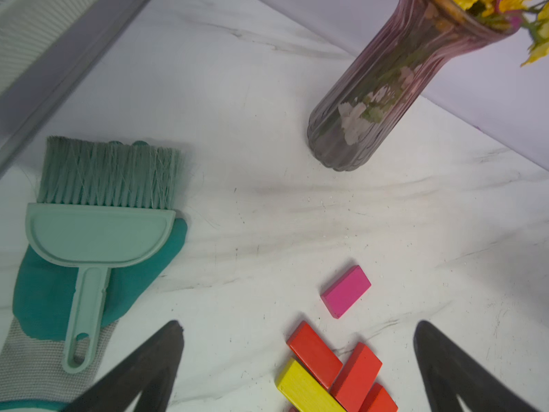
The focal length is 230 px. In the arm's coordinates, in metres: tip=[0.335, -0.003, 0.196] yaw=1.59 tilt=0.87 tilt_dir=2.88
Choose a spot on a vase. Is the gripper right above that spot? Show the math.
Vase: at (429, 31)
Going straight down, the gripper lands at: (250, 310)
Error right in the image ≈ 0.090 m
Error up in the image ≈ 0.180 m
Image right, in the arm's axes = (cos(yaw), sin(yaw)) = (cos(1.59), sin(1.59)) = (-0.019, 1.000)
Image up, in the arm's axes = (-sin(yaw), cos(yaw)) = (-1.000, -0.019)
Move = error right · image right + error up · image up = 0.090 · (-0.019, 1.000) + 0.180 · (-1.000, -0.019) = (-0.182, 0.087) m
Goal = tip + move = (0.335, -0.003) + (-0.182, 0.087) = (0.153, 0.084) m
Length of the move = √((-0.182)² + 0.087²) = 0.202 m
Lined up (within 0.02 m)? 0.202 ≥ 0.02, so no
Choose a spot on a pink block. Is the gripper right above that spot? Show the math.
Pink block: at (346, 290)
Going straight down, the gripper lands at: (250, 310)
Error right in the image ≈ 0.112 m
Error up in the image ≈ 0.020 m
Image right, in the arm's axes = (cos(yaw), sin(yaw)) = (cos(1.59), sin(1.59)) = (-0.019, 1.000)
Image up, in the arm's axes = (-sin(yaw), cos(yaw)) = (-1.000, -0.019)
Move = error right · image right + error up · image up = 0.112 · (-0.019, 1.000) + 0.020 · (-1.000, -0.019) = (-0.022, 0.112) m
Goal = tip + move = (0.335, -0.003) + (-0.022, 0.112) = (0.313, 0.109) m
Length of the move = √((-0.022)² + 0.112²) = 0.114 m
Lined up (within 0.02 m)? 0.114 ≥ 0.02, so no
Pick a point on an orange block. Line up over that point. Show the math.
Orange block: at (351, 386)
Going straight down, the gripper lands at: (250, 310)
Error right in the image ≈ 0.112 m
Error up in the image ≈ -0.072 m
Image right, in the arm's axes = (cos(yaw), sin(yaw)) = (cos(1.59), sin(1.59)) = (-0.019, 1.000)
Image up, in the arm's axes = (-sin(yaw), cos(yaw)) = (-1.000, -0.019)
Move = error right · image right + error up · image up = 0.112 · (-0.019, 1.000) + (-0.072) · (-1.000, -0.019) = (0.070, 0.113) m
Goal = tip + move = (0.335, -0.003) + (0.070, 0.113) = (0.405, 0.110) m
Length of the move = √(0.070² + 0.113²) = 0.133 m
Lined up before moving (within 0.02 m)? 0.133 ≥ 0.02, so no
